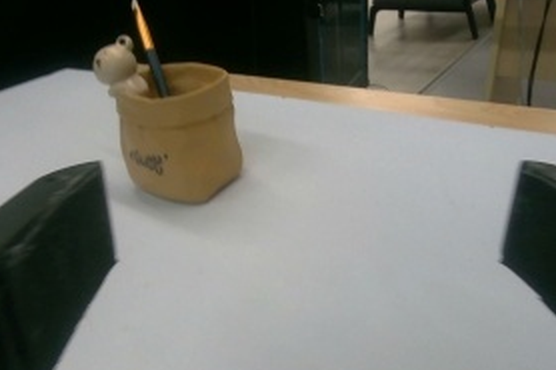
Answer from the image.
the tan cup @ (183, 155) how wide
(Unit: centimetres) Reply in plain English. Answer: Measured across, the tan cup @ (183, 155) comes to 7.9 cm.
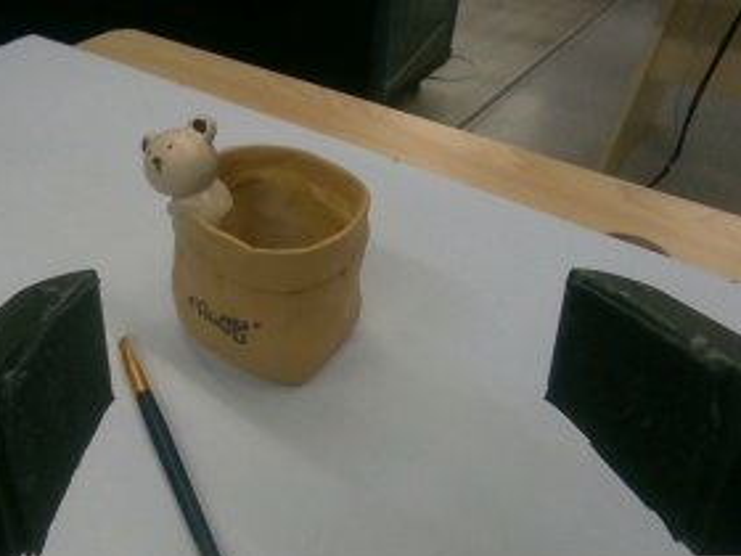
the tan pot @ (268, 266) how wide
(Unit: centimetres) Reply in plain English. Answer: Measured across, the tan pot @ (268, 266) comes to 7.5 cm.
